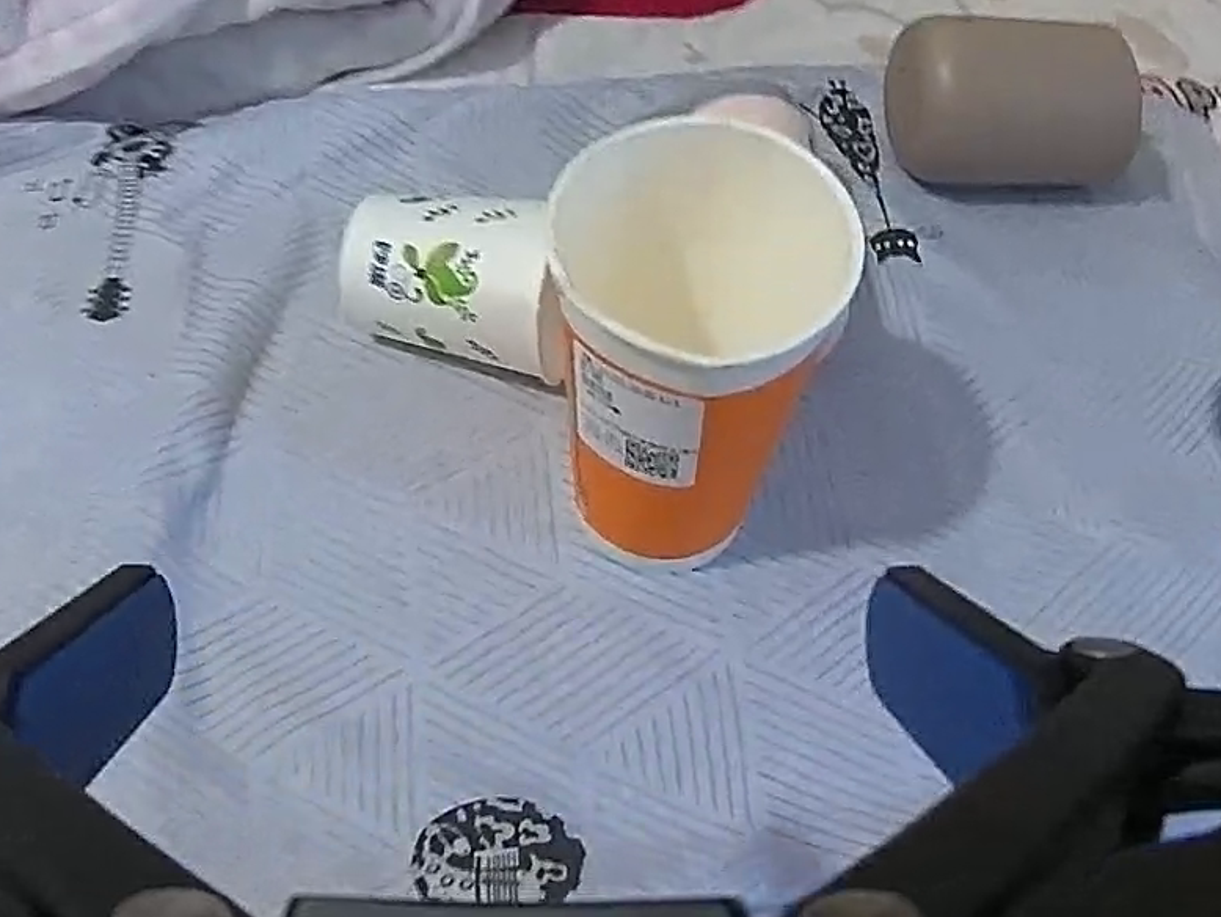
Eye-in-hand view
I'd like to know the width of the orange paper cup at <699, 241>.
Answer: about 6.5 centimeters
